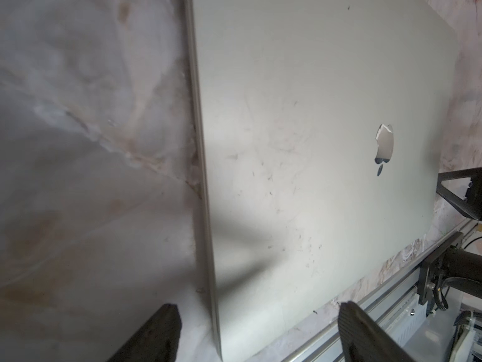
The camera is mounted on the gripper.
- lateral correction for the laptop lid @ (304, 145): right
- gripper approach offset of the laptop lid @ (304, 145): 5.5 cm
